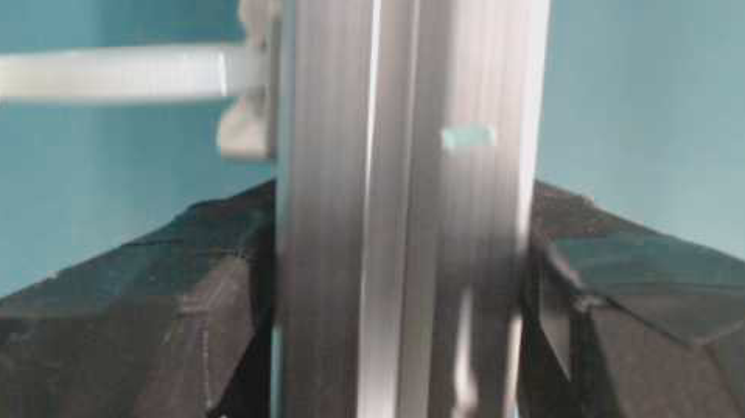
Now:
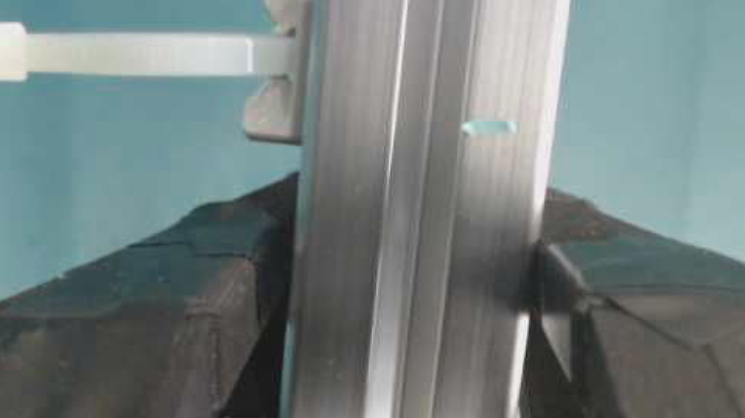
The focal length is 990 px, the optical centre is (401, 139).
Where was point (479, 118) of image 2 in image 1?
moved
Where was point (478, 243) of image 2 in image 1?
moved
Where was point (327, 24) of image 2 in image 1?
moved
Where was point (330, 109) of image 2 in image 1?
moved
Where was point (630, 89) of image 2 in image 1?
out of view
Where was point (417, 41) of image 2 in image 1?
moved
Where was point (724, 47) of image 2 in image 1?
out of view
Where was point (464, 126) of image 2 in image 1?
moved
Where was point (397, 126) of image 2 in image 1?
moved
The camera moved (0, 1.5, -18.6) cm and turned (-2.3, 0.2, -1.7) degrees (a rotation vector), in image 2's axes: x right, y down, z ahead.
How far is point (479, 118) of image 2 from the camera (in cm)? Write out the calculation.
In image 1: it moved, so can't triangulate
Depth ≈ 11.5 cm
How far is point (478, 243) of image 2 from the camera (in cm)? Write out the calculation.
In image 1: it moved, so can't triangulate
Depth ≈ 11.7 cm
